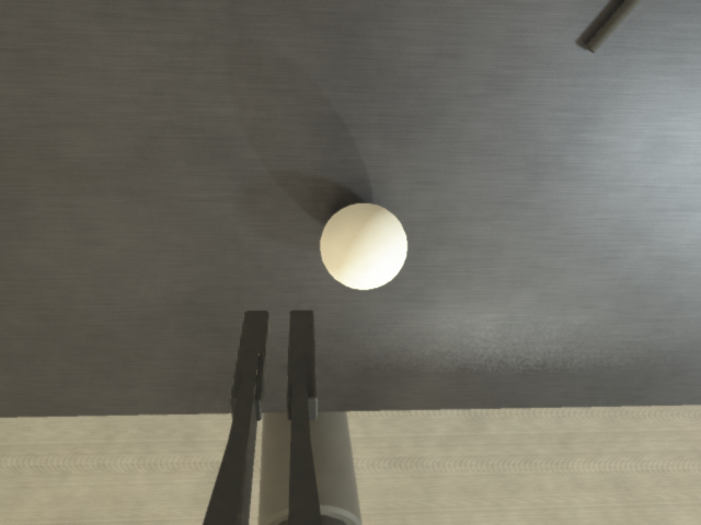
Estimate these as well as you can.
- Next: depth of the spot at <639, 417> minus depth of the spot at <64, 264>. Answer in inches. Roughly is fine. Tell me briefly.
- By about 23in.
- More than 4.2in between the camera and the ball at <364, 246>? Yes or no?
- Yes
- whether the spot at <48, 304> is farther from the viewer than the spot at <586, 69>
Yes or no?
- Yes
- Say the depth of the spot at <210, 466>. Answer in inches. Roughly is fine. Tell me briefly.
- 26in or so.
- Does the spot at <529, 34> lie beyond 4in of the camera? Yes or no?
- Yes
- What's the depth to the spot at <493, 485>? Answer in inches. Roughly is fine. Tell me briefly.
- Close to 27in.
